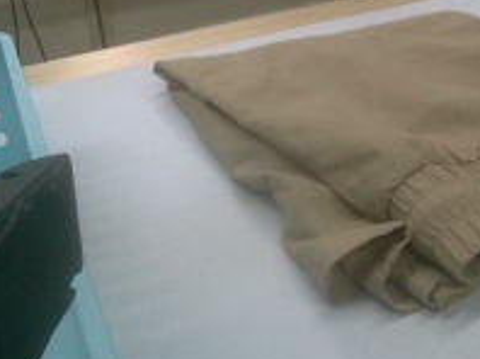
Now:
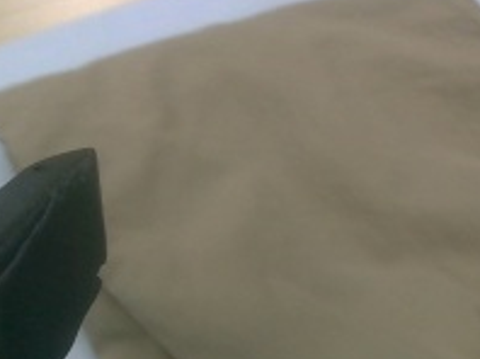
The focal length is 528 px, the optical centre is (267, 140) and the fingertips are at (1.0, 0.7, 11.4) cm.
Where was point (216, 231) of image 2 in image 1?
[304, 108]
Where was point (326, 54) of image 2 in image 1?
[377, 45]
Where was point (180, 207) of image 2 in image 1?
[281, 100]
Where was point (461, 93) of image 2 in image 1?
[471, 58]
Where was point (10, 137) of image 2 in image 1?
[178, 75]
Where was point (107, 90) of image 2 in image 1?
[235, 61]
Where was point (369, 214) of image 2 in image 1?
[403, 109]
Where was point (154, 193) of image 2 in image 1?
[265, 95]
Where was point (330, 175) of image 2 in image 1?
[378, 94]
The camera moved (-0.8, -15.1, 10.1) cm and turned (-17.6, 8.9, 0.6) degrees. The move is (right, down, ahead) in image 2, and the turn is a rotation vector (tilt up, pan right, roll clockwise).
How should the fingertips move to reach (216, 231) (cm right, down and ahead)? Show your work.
In image 1: (304, 108)
Lens distortion: small
Corrected for the turn = (304, 108) rotated by (17.6, -8.9, -0.6) degrees = (220, -64)
Shift in y = -64 − 231 = -295 px
Pixels from centre = -64 − 140 = -204 px
Depth = (focal length × move down − pixels from centre × move ahead) ÷ shift = (528 × (-15.1) − (-204) × 10.1) ÷ (-295) = (-7972.8 − (-2060.4)) ÷ (-295) = -5912.4 ÷ (-295) = 20.0 cm
Right of the camera = (x − centre x) × depth ÷ focal length = (216 − 267) × 20.0 ÷ 528 = -1.9 cm
Down from the camera = (y − centre y) × depth ÷ focal length = (231 − 140) × 20.0 ÷ 528 = 3.4 cm
From the fingertips = (right, down, depth) − fingertips = (-1.9, 3.4, 20.0) − (1.0, 0.7, 11.4) = (-2.9, 2.7, 8.6) cm
Is that point where the fingertips would close? no
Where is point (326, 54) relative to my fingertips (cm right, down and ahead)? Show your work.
In image 1: (377, 45)
Lens distortion: small
Corrected for the turn = (377, 45) rotated by (17.6, -8.9, -0.6) degrees = (298, -135)
Shift in y = -135 − 54 = -189 px
Pixels from centre = -135 − 140 = -275 px
Depth = (focal length × move down − pixels from centre × move ahead) ÷ shift = (528 × (-15.1) − (-275) × 10.1) ÷ (-189) = (-7972.8 − (-2777.5)) ÷ (-189) = -5195.3 ÷ (-189) = 27.5 cm
Right of the camera = (x − centre x) × depth ÷ focal length = (326 − 267) × 27.5 ÷ 528 = 3.1 cm
Down from the camera = (y − centre y) × depth ÷ focal length = (54 − 140) × 27.5 ÷ 528 = -4.5 cm
From the fingertips = (right, down, depth) − fingertips = (3.1, -4.5, 27.5) − (1.0, 0.7, 11.4) = (2.1, -5.2, 16.1) cm
Is that point where the fingertips would close? no
